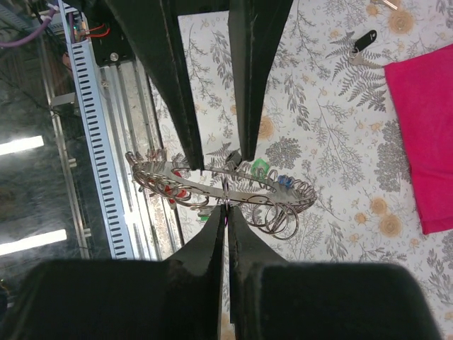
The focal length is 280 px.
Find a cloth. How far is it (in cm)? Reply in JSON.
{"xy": [420, 81], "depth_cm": 47.4}
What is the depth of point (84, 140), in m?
0.50
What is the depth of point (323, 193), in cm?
49.4
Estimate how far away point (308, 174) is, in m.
0.49
